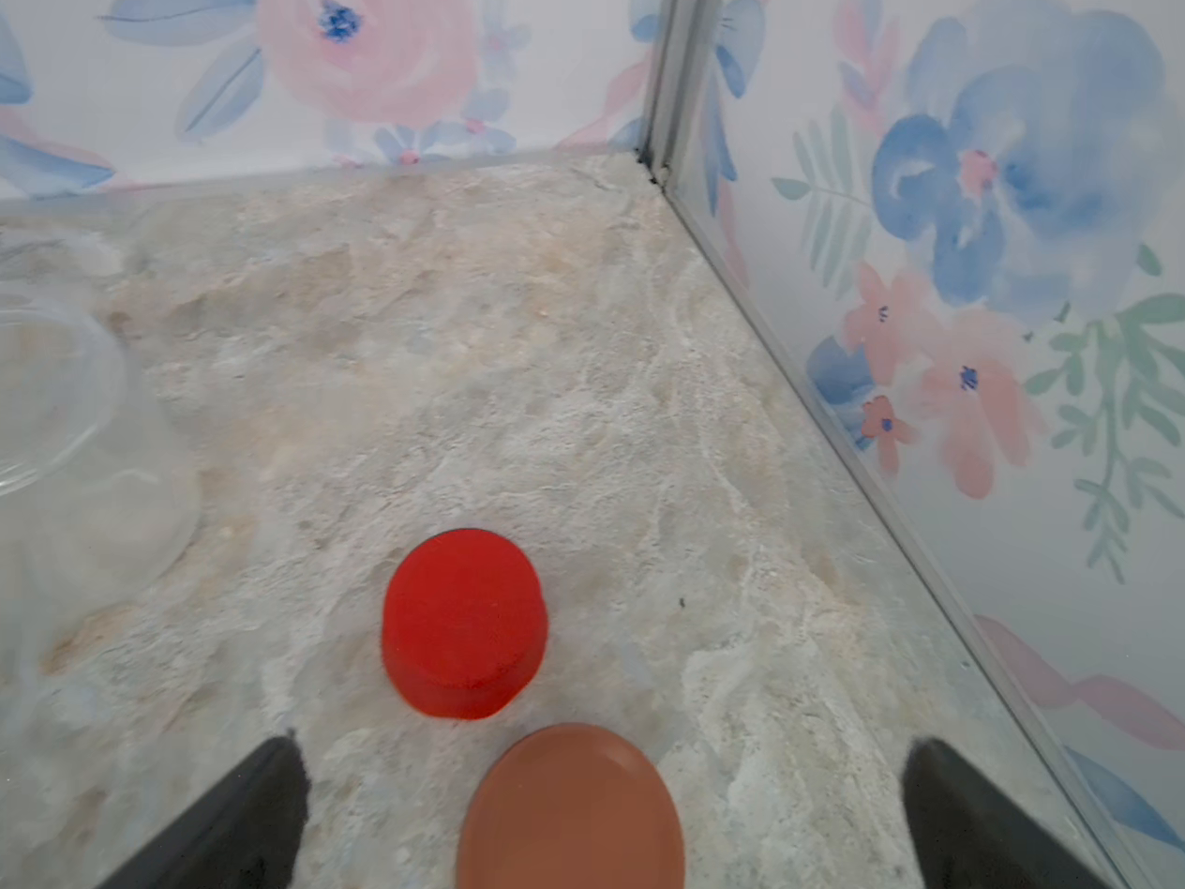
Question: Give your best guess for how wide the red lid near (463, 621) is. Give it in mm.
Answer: 67

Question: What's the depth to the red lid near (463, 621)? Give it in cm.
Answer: 25.7

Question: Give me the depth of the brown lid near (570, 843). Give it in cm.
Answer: 22.7

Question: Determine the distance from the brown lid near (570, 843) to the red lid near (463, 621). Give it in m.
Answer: 0.085

